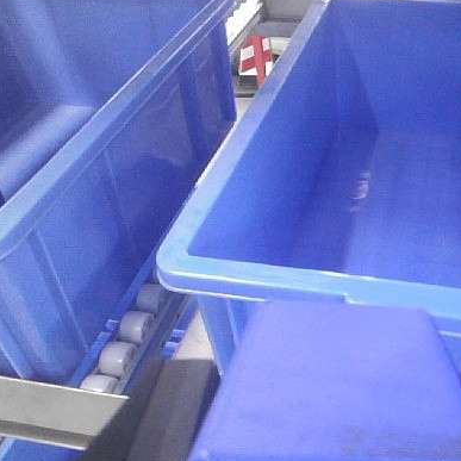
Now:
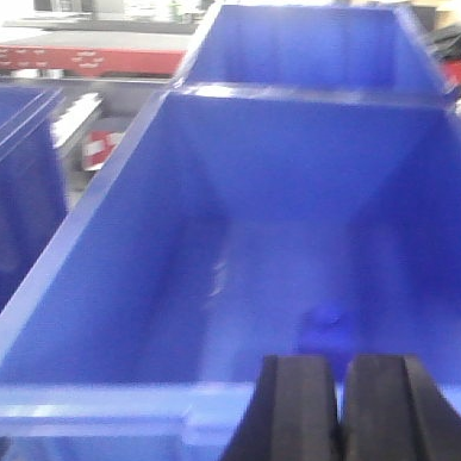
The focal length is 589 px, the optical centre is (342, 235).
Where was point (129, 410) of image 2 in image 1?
[297, 286]
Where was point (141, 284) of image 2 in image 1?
[298, 182]
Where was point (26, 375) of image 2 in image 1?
[211, 249]
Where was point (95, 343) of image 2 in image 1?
[261, 230]
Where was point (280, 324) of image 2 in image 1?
[422, 233]
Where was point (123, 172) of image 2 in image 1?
[290, 74]
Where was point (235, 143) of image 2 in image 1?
[392, 50]
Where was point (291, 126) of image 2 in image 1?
[450, 34]
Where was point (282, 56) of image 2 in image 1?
out of view
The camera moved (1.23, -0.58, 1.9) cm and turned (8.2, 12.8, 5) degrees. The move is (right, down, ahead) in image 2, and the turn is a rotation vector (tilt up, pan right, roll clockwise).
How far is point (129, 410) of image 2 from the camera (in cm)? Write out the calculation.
In image 1: (297, 286)
Lens distortion: small
With the camera's turn undone = (297, 286) rotated by (-8.2, -12.8, -5) degrees = (166, 387)
Parallax in x = 166 - 129 = 37 px
Pixels from centre = 166 - 342 = -176 px
Depth = (focal length × move right - pixels from centre × move ahead) / parallax = (589 × 1.23 - (-176) × 1.9) / 37 = (724.47 - (-334.4)) / 37 = 1058.87 / 37 = 28.6 cm
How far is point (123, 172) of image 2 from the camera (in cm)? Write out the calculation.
In image 1: (290, 74)
Lens distortion: small
With the camera's turn undone = (290, 74) rotated by (-8.2, -12.8, -5) degrees = (145, 168)
Parallax in x = 145 - 123 = 22 px
Pixels from centre = 145 - 342 = -197 px
Depth = (focal length × move right - pixels from centre × move ahead) / parallax = (589 × 1.23 - (-197) × 1.9) / 22 = (724.47 - (-374.3)) / 22 = 1098.77 / 22 = 49.9 cm
